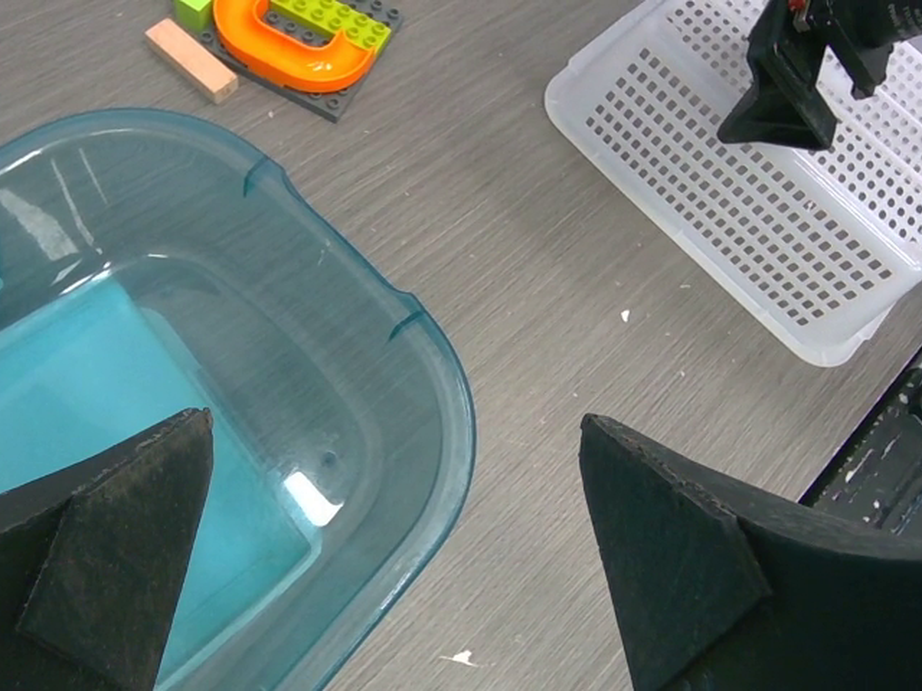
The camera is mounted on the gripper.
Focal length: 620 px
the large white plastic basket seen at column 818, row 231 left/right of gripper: Right.
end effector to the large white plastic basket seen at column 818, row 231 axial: 276mm.
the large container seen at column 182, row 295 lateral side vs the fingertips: Left.
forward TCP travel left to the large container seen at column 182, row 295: 193mm.
